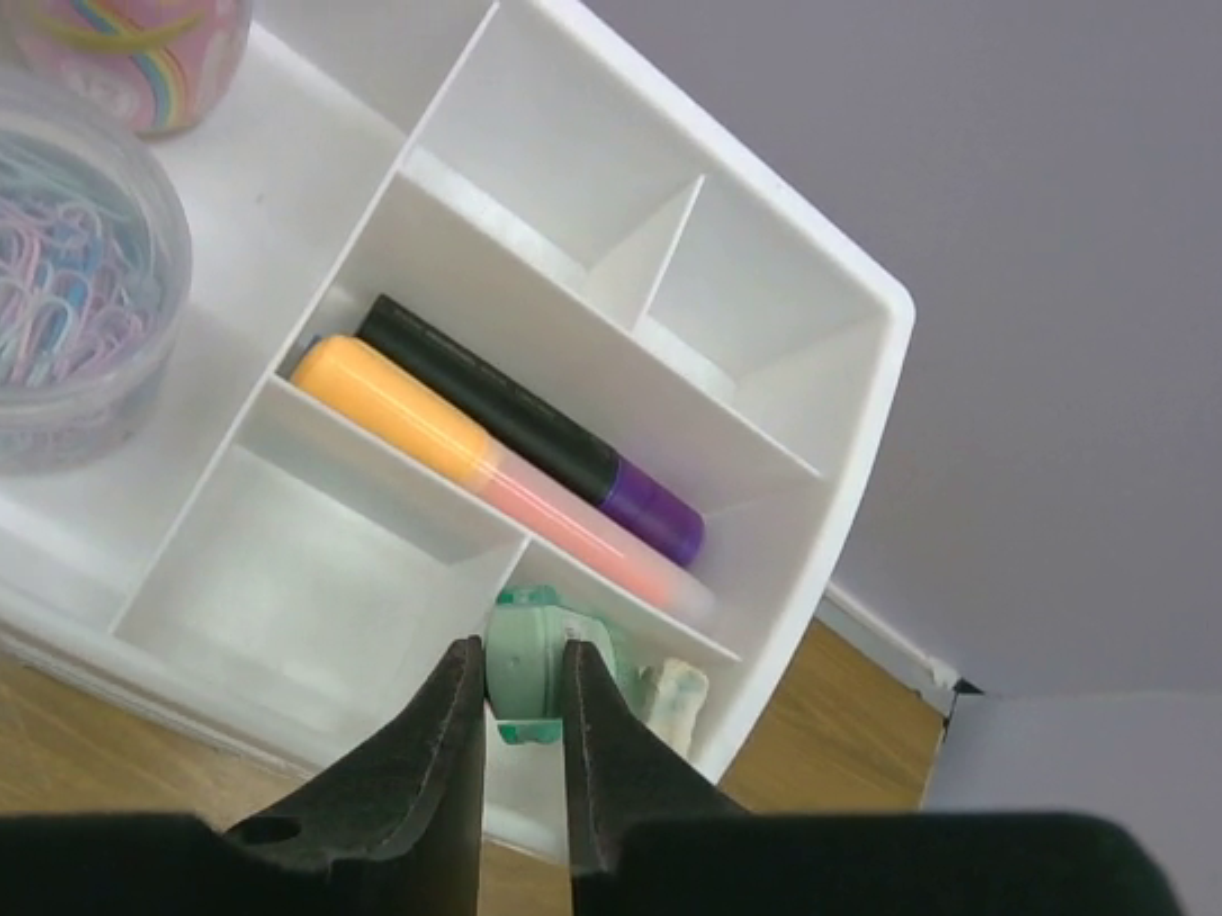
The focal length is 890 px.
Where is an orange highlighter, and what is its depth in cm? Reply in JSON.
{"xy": [343, 372], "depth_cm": 18.0}
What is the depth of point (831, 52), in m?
0.294
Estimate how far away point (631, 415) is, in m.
0.223
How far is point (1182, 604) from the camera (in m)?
0.454
